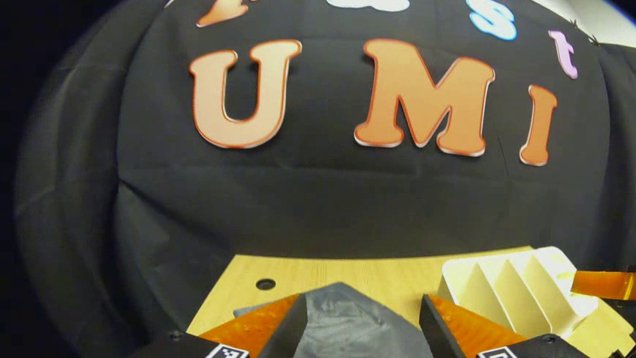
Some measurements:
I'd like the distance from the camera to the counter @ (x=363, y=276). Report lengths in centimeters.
approx. 58.5cm
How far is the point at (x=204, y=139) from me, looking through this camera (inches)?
approx. 23.4in
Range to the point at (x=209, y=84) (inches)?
approx. 21.3in
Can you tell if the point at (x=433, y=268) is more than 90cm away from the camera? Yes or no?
no
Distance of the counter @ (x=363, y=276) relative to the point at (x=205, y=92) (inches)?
approx. 28.5in
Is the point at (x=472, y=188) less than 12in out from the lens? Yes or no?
no
